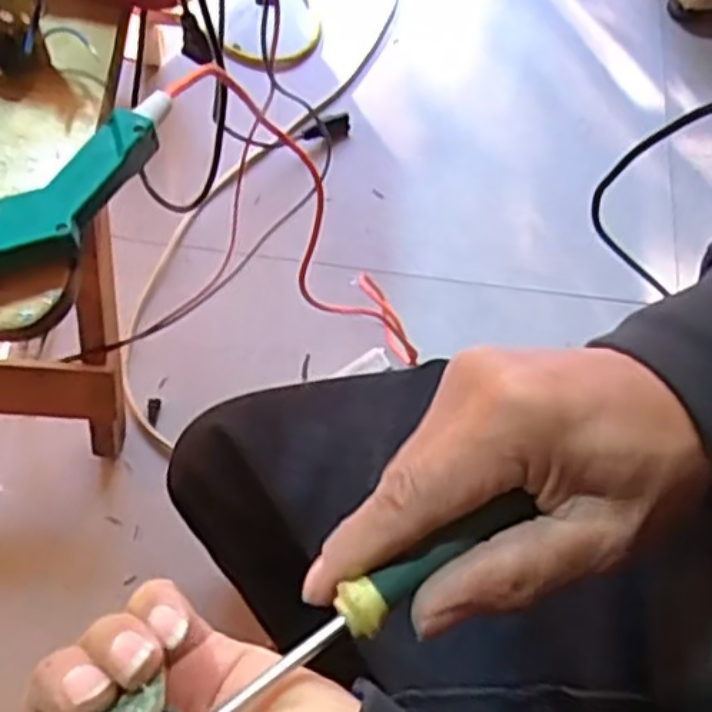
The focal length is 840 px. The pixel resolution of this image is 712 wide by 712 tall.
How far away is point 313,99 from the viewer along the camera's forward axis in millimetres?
1075

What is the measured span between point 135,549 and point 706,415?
66.1 cm

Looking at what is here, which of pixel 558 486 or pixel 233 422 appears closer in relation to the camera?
pixel 558 486

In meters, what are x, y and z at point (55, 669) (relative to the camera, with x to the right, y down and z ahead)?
(-0.094, 0.096, 0.278)

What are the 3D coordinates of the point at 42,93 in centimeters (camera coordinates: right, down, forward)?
(-14.2, -11.9, 36.8)

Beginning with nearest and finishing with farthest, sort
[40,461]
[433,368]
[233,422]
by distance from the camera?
[433,368] → [233,422] → [40,461]

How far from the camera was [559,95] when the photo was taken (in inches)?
41.35

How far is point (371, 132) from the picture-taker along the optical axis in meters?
1.003

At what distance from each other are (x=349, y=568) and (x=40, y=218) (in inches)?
7.04

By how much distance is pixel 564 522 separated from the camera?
0.281 metres

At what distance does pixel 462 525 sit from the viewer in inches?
11.25

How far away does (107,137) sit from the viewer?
1.149 ft

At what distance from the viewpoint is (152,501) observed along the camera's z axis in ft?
2.813

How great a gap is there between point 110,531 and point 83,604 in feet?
0.224

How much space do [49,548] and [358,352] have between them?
35.4 cm

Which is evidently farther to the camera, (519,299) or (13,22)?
(519,299)

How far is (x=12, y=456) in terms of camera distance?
0.859 meters

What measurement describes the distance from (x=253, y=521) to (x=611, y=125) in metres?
0.719

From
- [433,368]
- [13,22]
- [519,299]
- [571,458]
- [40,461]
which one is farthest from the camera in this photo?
[519,299]

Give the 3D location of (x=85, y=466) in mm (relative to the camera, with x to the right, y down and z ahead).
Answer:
(-271, 107, 861)

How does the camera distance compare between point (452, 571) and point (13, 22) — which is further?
point (13, 22)

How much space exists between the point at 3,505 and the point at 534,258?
61.9cm

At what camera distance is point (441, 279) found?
0.954 m
